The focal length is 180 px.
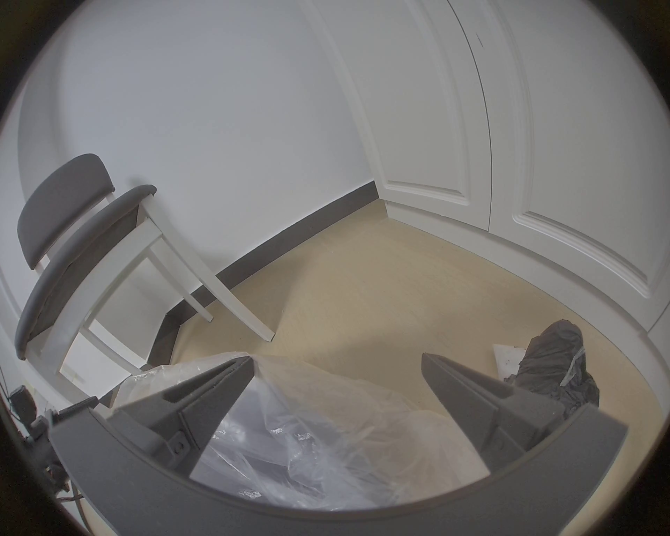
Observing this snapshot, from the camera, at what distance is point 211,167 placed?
51.4 cm

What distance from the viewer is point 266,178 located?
2.022ft

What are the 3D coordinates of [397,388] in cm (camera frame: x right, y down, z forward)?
(10.5, 19.9, 26.0)

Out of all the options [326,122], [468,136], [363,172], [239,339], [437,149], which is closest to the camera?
[468,136]

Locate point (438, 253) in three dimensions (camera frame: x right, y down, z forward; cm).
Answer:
(27.8, -4.3, 44.7)

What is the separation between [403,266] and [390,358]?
0.247 m

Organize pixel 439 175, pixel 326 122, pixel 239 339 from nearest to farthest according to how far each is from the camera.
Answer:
1. pixel 439 175
2. pixel 239 339
3. pixel 326 122

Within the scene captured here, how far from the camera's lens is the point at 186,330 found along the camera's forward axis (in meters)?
0.639

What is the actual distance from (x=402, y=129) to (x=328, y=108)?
42.3 centimetres

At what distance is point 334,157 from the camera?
67.9 cm

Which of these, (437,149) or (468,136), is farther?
(437,149)

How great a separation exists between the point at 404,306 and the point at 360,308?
0.102 metres

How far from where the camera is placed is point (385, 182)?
21.28 inches

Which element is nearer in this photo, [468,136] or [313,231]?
[468,136]

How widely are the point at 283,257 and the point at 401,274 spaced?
509 mm

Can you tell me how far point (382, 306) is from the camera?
0.398 metres

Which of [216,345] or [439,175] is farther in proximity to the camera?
[216,345]

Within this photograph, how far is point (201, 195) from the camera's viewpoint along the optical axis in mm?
541

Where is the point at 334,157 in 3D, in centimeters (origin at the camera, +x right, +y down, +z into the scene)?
(-0.2, -46.3, 68.1)

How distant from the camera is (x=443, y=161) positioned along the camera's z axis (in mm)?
311

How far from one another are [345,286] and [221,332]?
456mm

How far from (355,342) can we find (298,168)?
64.3 centimetres

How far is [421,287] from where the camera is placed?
1.291 feet
